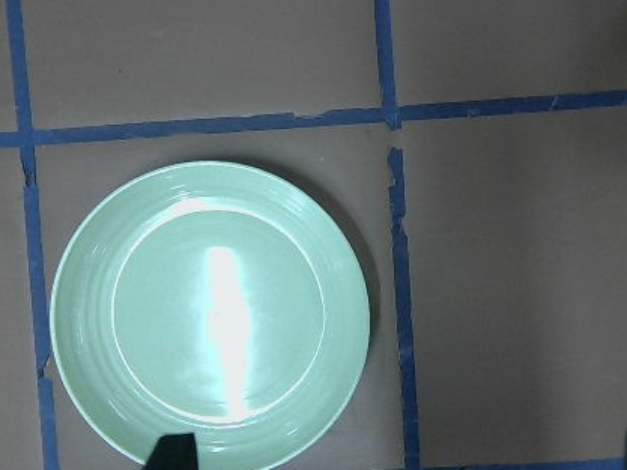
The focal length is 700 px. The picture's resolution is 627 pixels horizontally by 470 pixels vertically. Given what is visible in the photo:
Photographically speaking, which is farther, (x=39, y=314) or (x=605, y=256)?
(x=39, y=314)

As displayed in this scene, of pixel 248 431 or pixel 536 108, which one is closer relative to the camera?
pixel 536 108

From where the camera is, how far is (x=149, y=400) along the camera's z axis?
19.09 inches

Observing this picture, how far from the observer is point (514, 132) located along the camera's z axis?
0.45 metres

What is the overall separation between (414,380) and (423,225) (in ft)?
0.34

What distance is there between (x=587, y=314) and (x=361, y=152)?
0.605 feet

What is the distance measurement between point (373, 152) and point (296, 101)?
61 millimetres

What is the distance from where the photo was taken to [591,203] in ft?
1.48

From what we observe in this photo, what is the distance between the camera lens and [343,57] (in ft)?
1.49

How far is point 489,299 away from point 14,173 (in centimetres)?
33.0

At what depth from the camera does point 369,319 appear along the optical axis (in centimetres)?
45.9

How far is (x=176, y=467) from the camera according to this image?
139 mm

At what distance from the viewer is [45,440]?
0.50m

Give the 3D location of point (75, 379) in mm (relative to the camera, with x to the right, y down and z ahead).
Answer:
(-157, 95, 476)

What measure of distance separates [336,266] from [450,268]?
76 mm

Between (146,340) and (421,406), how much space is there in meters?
0.19

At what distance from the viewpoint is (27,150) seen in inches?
18.78

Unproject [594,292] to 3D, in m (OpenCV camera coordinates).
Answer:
(0.186, 0.038, 0.455)

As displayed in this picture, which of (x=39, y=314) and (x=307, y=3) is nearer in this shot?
(x=307, y=3)

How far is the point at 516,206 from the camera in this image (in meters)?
0.45

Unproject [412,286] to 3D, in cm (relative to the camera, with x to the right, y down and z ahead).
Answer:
(6.6, 3.4, 46.5)
